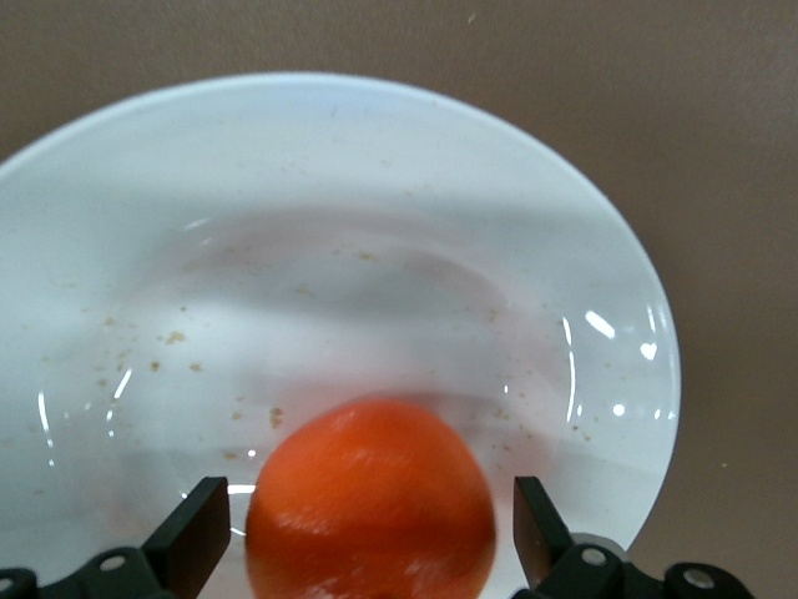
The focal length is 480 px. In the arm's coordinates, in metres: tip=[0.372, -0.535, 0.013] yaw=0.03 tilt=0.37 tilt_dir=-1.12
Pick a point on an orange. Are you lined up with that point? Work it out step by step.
Orange: at (372, 508)
Spot straight below the gripper: (372, 487)
Gap right in the image ≈ -0.002 m
Gap up in the image ≈ 0.019 m (as if seen from straight overhead; perspective puts the point's pixel below the landing spot)
Image right, in the arm's axes = (cos(yaw), sin(yaw)) = (cos(0.03), sin(0.03)) = (1.000, 0.030)
Image up, in the arm's axes = (-sin(yaw), cos(yaw)) = (-0.030, 1.000)
Move = gap right × image right + gap up × image up = -0.002 × (1.000, 0.030) + 0.019 × (-0.030, 1.000) = (-0.003, 0.019) m
Goal = tip + move = (0.372, -0.535) + (-0.003, 0.019) = (0.369, -0.516) m
Distance to move = √((-0.003)² + 0.019²) = 0.019 m
Lined up (within 0.02 m)? 0.019 < 0.02, so yes
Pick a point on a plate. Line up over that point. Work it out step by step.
Plate: at (240, 255)
Spot straight below the gripper: (372, 487)
Gap right in the image ≈ -0.034 m
Gap up in the image ≈ 0.081 m
Image right, in the arm's axes = (cos(yaw), sin(yaw)) = (cos(0.03), sin(0.03)) = (1.000, 0.030)
Image up, in the arm's axes = (-sin(yaw), cos(yaw)) = (-0.030, 1.000)
Move = gap right × image right + gap up × image up = -0.034 × (1.000, 0.030) + 0.081 × (-0.030, 1.000) = (-0.036, 0.080) m
Goal = tip + move = (0.372, -0.535) + (-0.036, 0.080) = (0.336, -0.455) m
Distance to move = √((-0.036)² + 0.080²) = 0.088 m
Lined up to begin with (within 0.02 m)? 0.088 ≥ 0.02, so no
